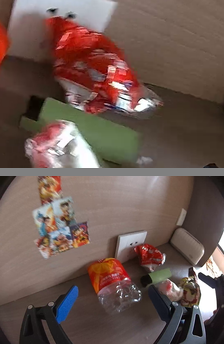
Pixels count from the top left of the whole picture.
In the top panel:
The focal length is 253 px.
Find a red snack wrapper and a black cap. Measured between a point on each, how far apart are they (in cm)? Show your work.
Red snack wrapper: pixel (94, 73), depth ≈ 18.6 cm
Black cap: pixel (34, 107), depth ≈ 17.9 cm
Offset across the image ≈ 5.0 cm
Depth offset = 18.6 - 17.9 = 0.7 cm
Total distance = sqrt(offset across the image^2 + depth offset^2) = sqrt(5.0^2 + 0.7^2) = 5.0 cm
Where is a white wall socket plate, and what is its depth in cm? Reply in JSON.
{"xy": [33, 4], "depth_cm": 19.6}
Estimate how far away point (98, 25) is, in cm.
22.0
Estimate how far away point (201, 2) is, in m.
0.21
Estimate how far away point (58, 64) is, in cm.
19.7
